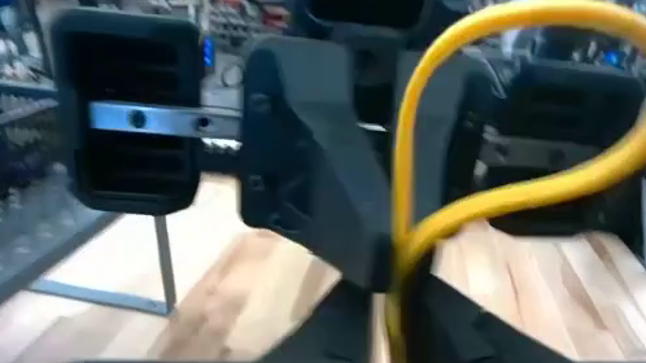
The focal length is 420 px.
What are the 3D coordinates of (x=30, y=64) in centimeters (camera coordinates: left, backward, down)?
(279.0, -419.9, -111.7)

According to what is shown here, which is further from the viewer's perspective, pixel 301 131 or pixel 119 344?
pixel 119 344

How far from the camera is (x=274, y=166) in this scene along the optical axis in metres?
0.126

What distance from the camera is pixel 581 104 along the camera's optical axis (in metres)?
0.136

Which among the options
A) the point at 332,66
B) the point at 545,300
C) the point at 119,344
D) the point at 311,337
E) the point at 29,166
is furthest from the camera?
the point at 545,300

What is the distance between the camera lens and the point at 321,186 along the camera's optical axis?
0.326ft

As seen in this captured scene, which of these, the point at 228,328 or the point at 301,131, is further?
the point at 228,328

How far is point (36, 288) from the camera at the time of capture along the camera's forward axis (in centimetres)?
39.6

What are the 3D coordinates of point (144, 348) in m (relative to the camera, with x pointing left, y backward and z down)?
(0.144, -0.342, 0.135)

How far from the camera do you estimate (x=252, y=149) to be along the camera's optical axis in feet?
0.411

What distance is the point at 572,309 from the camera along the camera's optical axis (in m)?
0.415

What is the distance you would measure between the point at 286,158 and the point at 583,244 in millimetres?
560

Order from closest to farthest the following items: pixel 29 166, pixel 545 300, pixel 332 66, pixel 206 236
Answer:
pixel 332 66, pixel 29 166, pixel 545 300, pixel 206 236

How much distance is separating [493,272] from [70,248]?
0.412 m

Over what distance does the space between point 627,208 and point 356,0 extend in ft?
1.894

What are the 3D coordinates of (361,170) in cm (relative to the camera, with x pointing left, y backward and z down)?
(-0.9, -9.3, -0.2)

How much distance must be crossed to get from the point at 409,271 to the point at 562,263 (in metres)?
0.501

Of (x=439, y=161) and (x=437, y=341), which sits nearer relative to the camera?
(x=437, y=341)

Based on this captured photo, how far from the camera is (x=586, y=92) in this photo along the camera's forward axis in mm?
134

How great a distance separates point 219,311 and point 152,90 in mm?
291

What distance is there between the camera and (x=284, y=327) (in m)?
0.371

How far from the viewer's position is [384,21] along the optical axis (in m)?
0.156

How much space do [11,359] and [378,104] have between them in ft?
1.148
